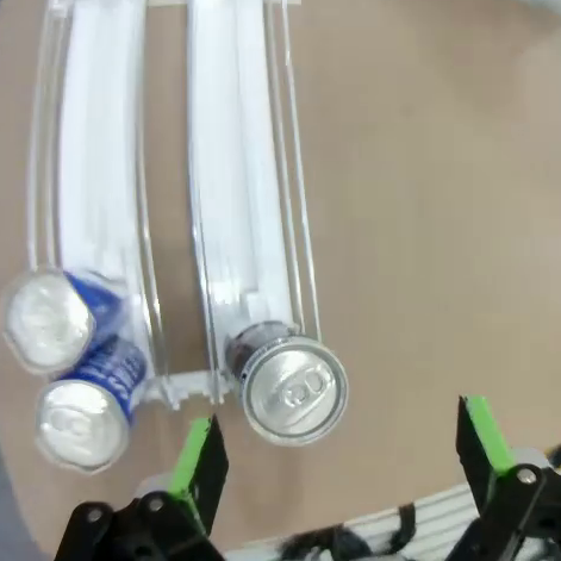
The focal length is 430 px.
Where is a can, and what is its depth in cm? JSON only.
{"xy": [292, 379], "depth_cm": 21.1}
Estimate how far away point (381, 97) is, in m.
0.388
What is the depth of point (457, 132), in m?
0.410
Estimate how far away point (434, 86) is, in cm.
40.4
